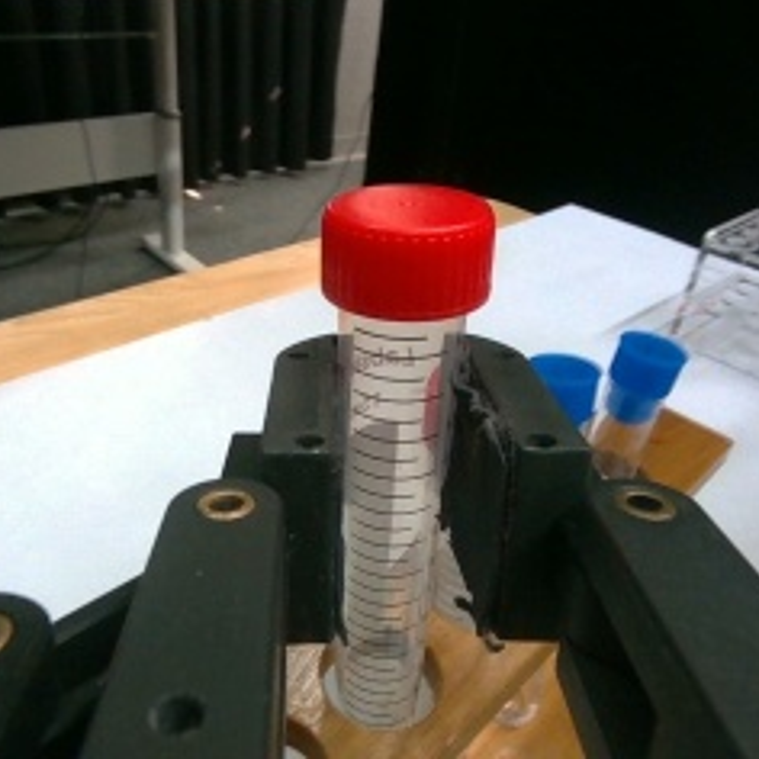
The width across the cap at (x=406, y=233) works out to 1.8 centimeters.
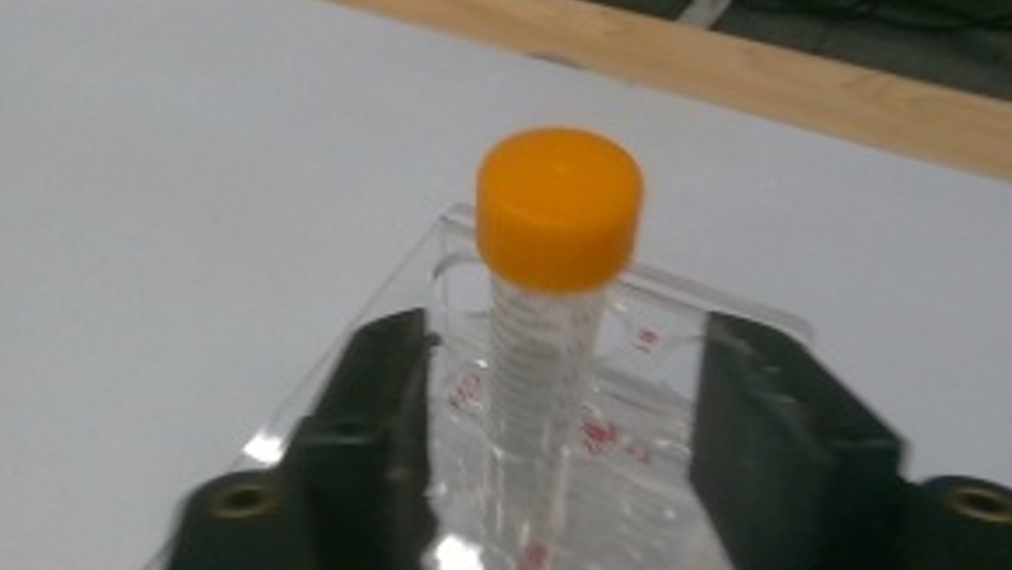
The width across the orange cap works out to 1.9 centimeters.
